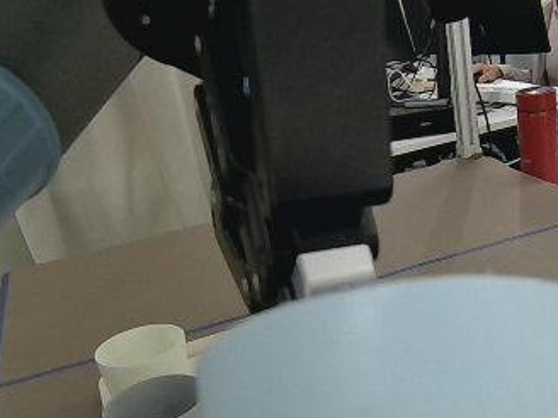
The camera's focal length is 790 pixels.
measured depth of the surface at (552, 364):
12.9 cm
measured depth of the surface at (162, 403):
61.4 cm
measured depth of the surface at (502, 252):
95.0 cm
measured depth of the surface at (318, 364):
13.0 cm
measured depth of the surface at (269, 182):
18.8 cm
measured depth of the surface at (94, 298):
106.1 cm
